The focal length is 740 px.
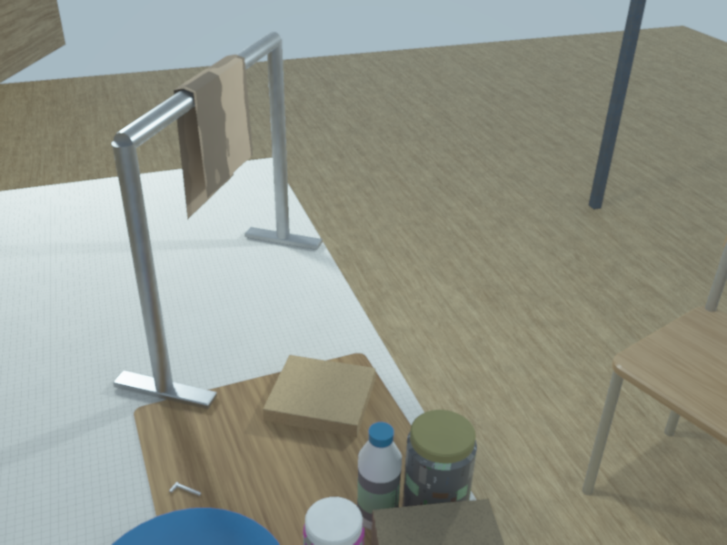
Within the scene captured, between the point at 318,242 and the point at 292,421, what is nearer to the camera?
the point at 292,421

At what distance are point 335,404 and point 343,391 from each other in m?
0.031

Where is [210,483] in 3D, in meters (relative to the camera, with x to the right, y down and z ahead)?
(-0.205, 0.282, 0.995)

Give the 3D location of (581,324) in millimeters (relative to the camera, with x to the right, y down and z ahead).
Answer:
(787, 189, 2693)

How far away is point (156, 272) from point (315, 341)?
37.7 cm

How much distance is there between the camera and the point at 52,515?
949 mm

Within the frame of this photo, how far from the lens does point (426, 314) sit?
8.946 ft

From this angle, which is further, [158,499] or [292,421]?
[292,421]

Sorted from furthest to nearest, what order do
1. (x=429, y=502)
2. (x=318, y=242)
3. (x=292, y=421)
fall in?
(x=318, y=242), (x=292, y=421), (x=429, y=502)

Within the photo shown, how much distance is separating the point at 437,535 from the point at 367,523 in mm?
141

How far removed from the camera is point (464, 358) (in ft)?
8.269

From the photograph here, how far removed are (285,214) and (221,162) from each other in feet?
1.147

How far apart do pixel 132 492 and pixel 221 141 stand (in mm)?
523

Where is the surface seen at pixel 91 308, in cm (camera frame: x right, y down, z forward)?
(-48.5, 6.4, 132.6)

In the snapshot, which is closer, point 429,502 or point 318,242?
point 429,502

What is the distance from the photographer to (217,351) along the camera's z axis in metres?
1.232

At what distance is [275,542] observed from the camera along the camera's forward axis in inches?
35.32

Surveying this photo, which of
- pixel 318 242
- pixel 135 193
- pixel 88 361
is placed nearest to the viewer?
pixel 135 193

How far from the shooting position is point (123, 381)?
114.3cm

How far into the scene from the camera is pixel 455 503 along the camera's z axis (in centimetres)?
85.6

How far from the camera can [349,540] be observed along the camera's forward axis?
0.787 metres

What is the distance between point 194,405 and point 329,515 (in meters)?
0.380

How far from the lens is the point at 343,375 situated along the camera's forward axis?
1146mm
